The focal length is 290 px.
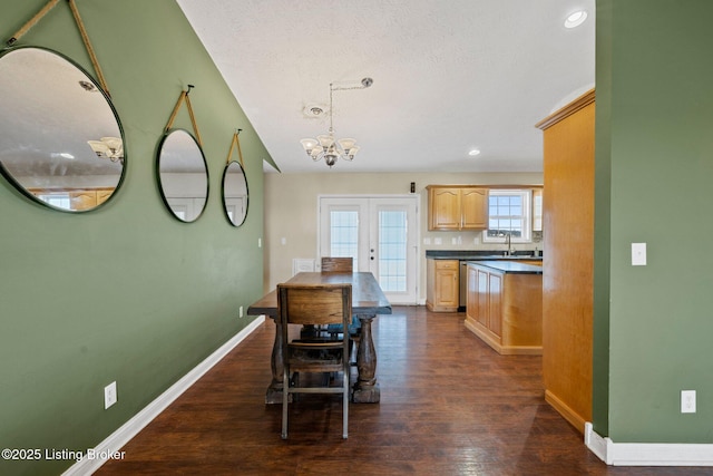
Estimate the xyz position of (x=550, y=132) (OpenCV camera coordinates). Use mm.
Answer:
(1376, -749, 2068)

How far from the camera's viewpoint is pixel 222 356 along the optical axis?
2.89 m

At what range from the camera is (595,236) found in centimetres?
160

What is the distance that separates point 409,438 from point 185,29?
342 centimetres

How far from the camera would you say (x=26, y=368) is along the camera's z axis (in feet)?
3.93

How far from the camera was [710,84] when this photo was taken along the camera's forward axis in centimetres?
151

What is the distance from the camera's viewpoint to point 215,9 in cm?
229

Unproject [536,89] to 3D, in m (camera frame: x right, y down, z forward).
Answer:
(1.94, -1.60, 3.15)

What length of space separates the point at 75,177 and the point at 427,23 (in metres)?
2.60

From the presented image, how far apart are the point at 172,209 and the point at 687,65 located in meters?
3.21

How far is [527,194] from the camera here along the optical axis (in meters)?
5.21

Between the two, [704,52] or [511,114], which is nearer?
[704,52]

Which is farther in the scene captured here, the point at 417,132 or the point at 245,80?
the point at 417,132

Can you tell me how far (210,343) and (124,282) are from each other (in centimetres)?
122

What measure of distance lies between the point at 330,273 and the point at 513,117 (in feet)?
9.74

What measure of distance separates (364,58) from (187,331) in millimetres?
2851

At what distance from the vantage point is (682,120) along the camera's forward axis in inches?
59.3

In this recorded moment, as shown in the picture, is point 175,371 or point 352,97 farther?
point 352,97

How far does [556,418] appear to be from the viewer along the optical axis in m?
1.92

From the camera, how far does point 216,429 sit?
1798 mm

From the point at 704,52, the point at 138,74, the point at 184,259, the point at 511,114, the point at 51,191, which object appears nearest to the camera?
the point at 51,191

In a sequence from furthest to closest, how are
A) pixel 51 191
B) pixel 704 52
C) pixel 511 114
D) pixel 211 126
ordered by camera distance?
pixel 511 114, pixel 211 126, pixel 704 52, pixel 51 191

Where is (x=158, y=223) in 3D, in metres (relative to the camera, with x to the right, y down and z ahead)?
(-1.38, -0.10, 2.03)
